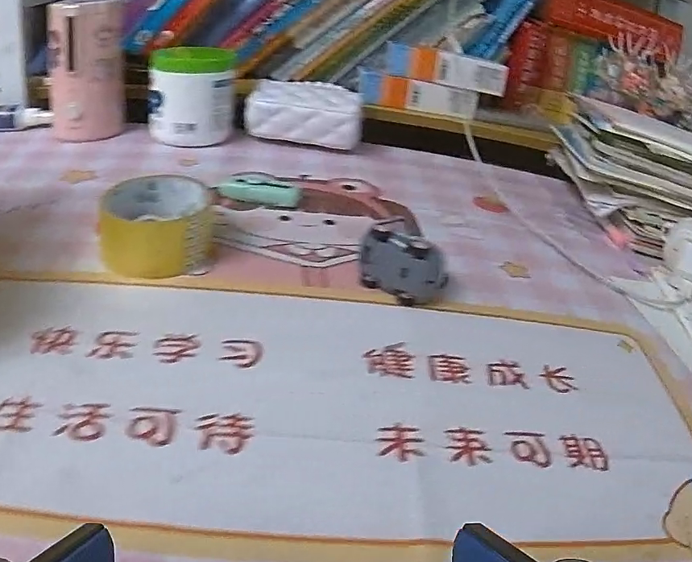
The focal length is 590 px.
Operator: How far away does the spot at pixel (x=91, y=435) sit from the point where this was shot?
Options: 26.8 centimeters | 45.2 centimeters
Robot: 26.8 centimeters
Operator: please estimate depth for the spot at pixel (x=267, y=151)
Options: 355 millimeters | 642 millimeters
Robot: 642 millimeters
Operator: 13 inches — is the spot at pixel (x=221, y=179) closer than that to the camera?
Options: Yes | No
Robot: No
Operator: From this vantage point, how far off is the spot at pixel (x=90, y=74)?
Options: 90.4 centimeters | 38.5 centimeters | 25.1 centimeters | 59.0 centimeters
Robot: 59.0 centimeters
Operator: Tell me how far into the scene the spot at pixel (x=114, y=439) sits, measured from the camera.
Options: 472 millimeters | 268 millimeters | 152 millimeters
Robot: 268 millimeters
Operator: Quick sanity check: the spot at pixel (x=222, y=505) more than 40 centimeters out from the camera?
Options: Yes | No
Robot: No
